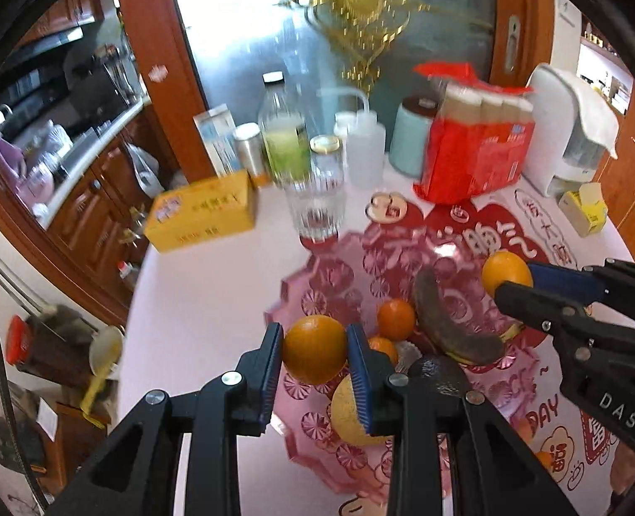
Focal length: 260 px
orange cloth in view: no
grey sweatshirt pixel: can't see any grey sweatshirt
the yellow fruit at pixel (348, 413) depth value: 6.7 inches
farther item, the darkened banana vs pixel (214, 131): pixel (214, 131)
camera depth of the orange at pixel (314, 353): 4.2 inches
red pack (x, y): (475, 158)
